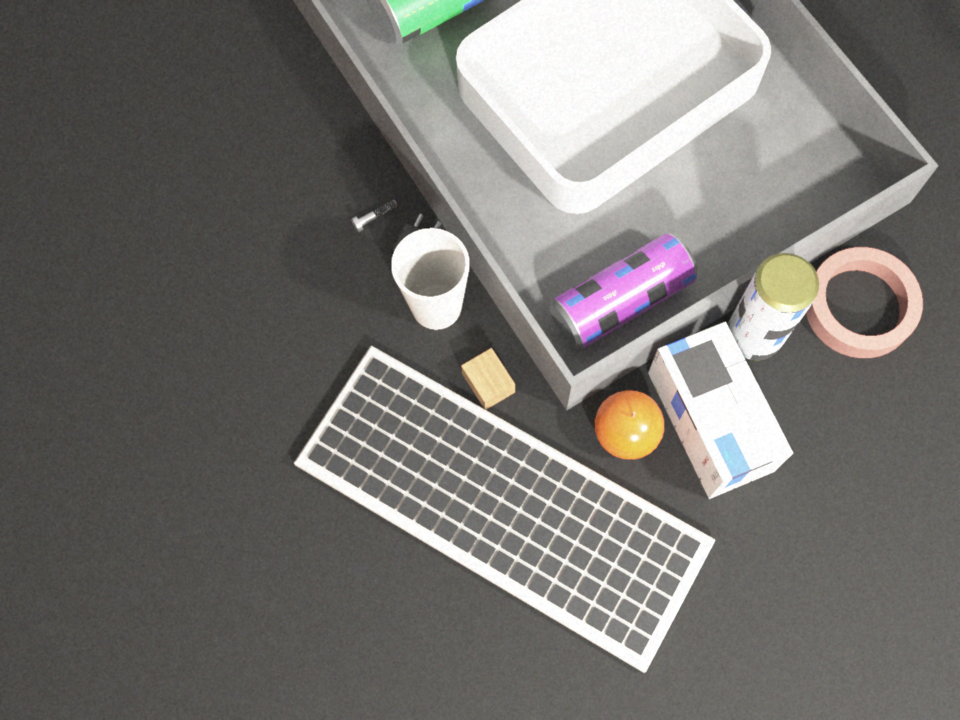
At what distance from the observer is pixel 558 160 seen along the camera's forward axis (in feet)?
3.681

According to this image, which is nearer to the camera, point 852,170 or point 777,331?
point 777,331

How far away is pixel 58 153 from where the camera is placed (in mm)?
1141

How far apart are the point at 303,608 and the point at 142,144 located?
496 millimetres

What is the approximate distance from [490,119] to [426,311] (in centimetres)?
22.3

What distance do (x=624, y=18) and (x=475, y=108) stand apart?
191 mm

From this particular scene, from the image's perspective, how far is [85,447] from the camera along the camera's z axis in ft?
3.421

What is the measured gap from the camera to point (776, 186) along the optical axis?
1112 millimetres

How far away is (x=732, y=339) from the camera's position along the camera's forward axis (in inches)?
39.00

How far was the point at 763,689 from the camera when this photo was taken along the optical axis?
0.965 metres

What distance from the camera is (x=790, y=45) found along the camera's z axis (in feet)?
3.736

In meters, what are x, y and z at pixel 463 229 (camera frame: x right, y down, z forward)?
(-0.015, -0.119, 1.033)

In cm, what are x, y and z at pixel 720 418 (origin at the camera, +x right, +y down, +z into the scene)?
(20.5, 5.0, 96.8)

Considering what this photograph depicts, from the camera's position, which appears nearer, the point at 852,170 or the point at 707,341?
the point at 707,341

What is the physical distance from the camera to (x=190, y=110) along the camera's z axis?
1.154m

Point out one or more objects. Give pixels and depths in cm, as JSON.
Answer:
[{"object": "bin", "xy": [606, 86], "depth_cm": 114.8}, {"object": "can", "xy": [773, 305], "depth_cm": 93.6}]

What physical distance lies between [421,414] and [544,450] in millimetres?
116
